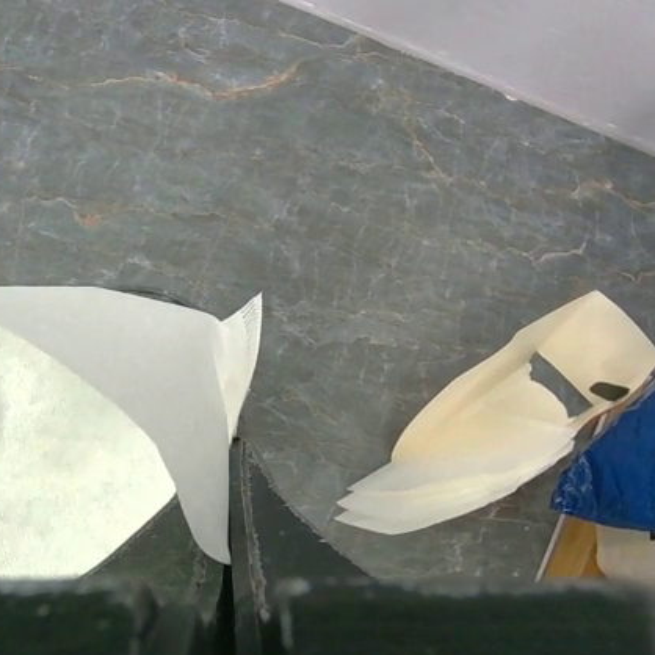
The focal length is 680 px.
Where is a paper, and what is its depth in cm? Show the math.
Position in the image: (492, 431)
Edge pixels: (364, 527), (634, 325)
Apparent span = √((634 - 364)² + (527 - 325)²) = 337 px
True span ≈ 19.8 cm
Distance from the camera = focal length × true span / apparent span = 680 × 19.8 / 337 = 40.0 cm
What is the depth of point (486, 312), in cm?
51.7
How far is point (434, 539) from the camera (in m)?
0.472
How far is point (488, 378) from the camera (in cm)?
42.8
